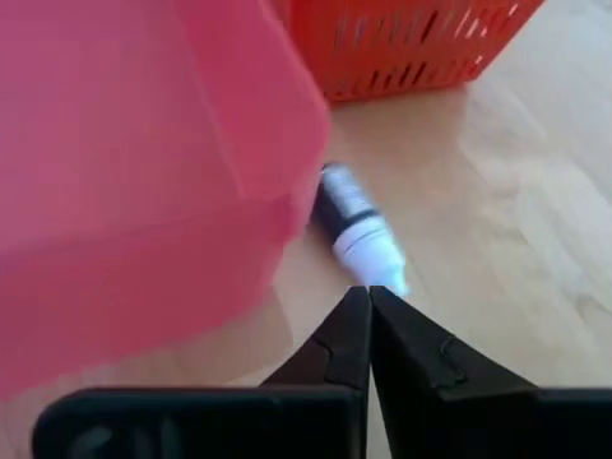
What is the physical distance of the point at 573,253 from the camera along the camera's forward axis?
0.489 feet

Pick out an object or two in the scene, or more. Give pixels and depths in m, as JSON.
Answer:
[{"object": "pink tray", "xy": [83, 191], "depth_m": 0.145}]

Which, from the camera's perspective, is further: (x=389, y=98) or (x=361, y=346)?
(x=389, y=98)

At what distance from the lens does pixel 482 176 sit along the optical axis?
165 mm

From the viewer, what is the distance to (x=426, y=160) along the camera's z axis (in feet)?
0.551

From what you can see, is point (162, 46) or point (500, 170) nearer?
point (500, 170)

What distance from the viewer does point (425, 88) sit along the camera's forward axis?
0.183 m

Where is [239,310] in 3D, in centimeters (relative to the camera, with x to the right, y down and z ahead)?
(-2.0, 2.5, 12.6)

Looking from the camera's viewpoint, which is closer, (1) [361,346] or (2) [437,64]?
(1) [361,346]

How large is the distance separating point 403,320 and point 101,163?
0.124 m

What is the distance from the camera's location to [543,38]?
22.5 cm

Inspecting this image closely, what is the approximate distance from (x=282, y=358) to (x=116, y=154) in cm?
9.7

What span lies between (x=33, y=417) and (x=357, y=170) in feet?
0.416

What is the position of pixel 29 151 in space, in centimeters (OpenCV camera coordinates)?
(-9.9, -2.8, 15.2)

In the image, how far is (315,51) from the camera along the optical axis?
14.1 centimetres

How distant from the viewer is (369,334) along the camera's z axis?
3.04 inches

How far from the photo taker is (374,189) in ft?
0.515

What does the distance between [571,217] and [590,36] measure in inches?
5.71
